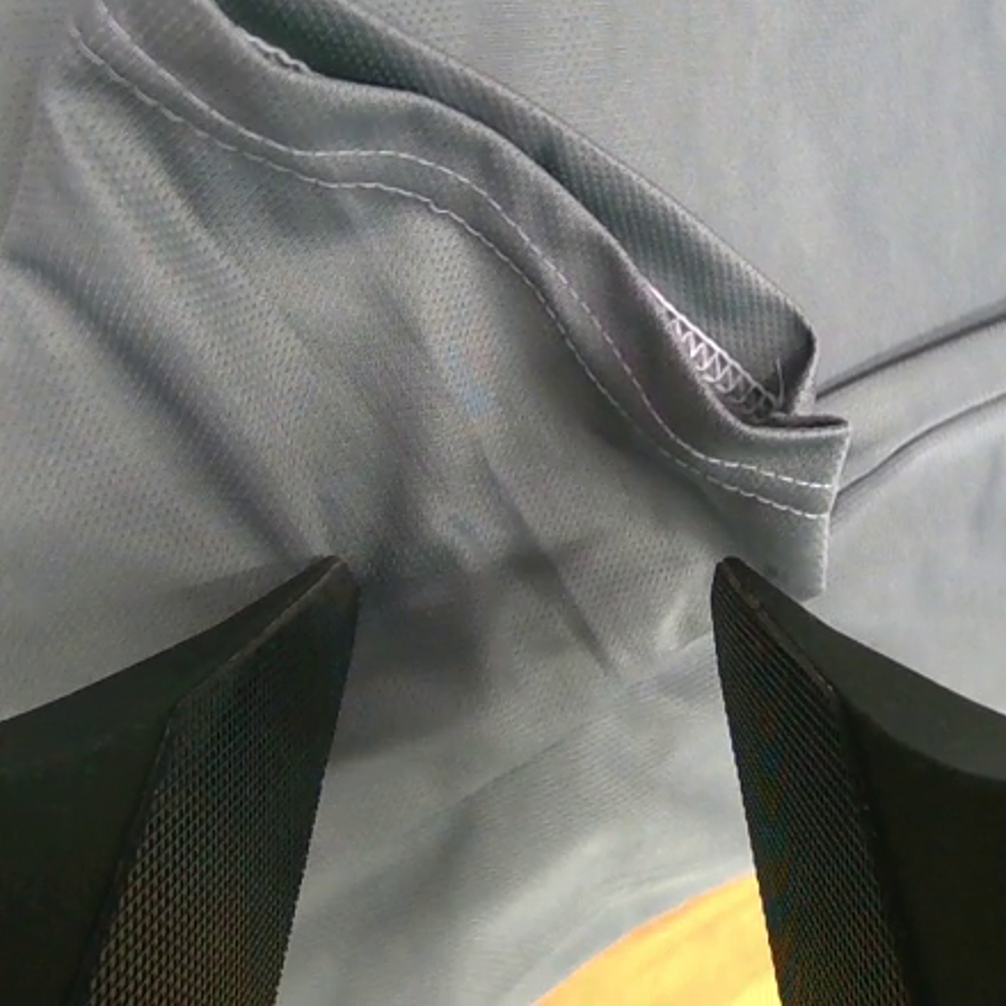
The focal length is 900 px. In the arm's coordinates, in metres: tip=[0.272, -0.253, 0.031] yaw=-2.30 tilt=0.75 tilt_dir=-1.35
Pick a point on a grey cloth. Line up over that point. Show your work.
Grey cloth: pixel (341, 275)
Going straight down, the gripper lands at: (491, 553)
Error right in the picture ≈ -0.023 m
Error up in the picture ≈ 0.050 m
Picture right, in the arm's axes = (cos(yaw), sin(yaw)) = (cos(-2.30), sin(-2.30)) = (-0.666, -0.746)
Picture up, in the arm's axes = (-sin(yaw), cos(yaw)) = (0.746, -0.666)
Move = error right · picture right + error up · picture up = -0.023 · (-0.666, -0.746) + 0.050 · (0.746, -0.666) = (0.053, -0.016) m
Goal = tip + move = (0.272, -0.253) + (0.053, -0.016) = (0.325, -0.269) m
Length of the move = √(0.053² + (-0.016)²) = 0.055 m
Lined up to begin with (within 0.02 m)? 0.055 ≥ 0.02, so no
